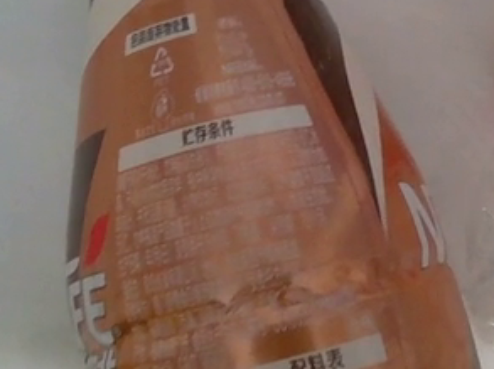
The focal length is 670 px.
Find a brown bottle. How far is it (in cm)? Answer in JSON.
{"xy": [268, 287], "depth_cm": 7.9}
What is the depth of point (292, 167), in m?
0.08
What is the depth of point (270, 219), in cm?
8.2
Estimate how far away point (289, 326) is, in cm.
7.7
